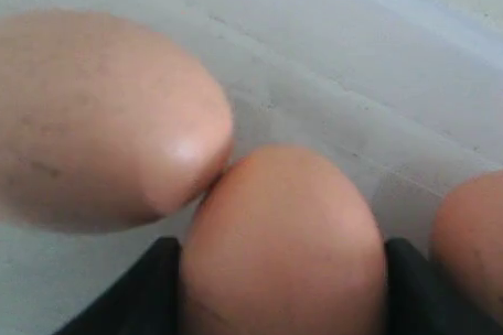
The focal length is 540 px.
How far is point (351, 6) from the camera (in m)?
0.14
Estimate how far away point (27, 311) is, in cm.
13.2
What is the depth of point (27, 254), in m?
0.13
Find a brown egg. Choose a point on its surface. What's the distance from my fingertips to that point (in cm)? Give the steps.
Where the fingertips would meet: pixel (282, 276), depth ≈ 12.0 cm
Brown egg: pixel (77, 122), depth ≈ 9.0 cm
Forward = object depth - fingertip depth = 9.0 - 12.0 = -3.0 cm
Right of the fingertips ≈ -3.4 cm
Down from the fingertips ≈ -3.4 cm
Distance = sqrt(forward^2 + right^2 + down^2) = sqrt((-3.0)^2 + (-3.4)^2 + (-3.4)^2) = 5.7 cm
